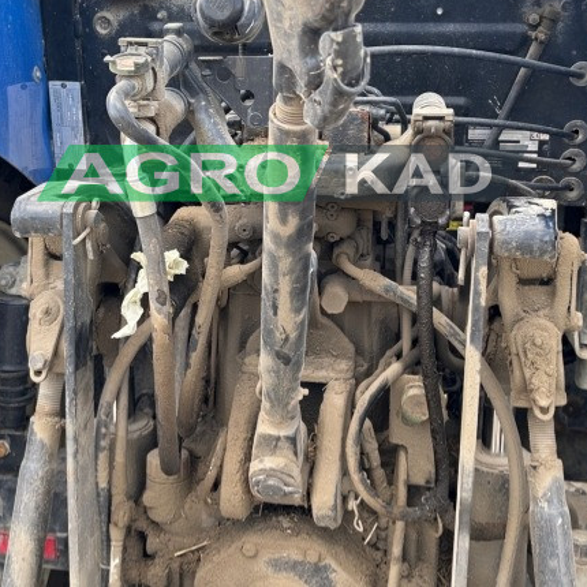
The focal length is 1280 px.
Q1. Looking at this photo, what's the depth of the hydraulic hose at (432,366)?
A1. 1.68 m.

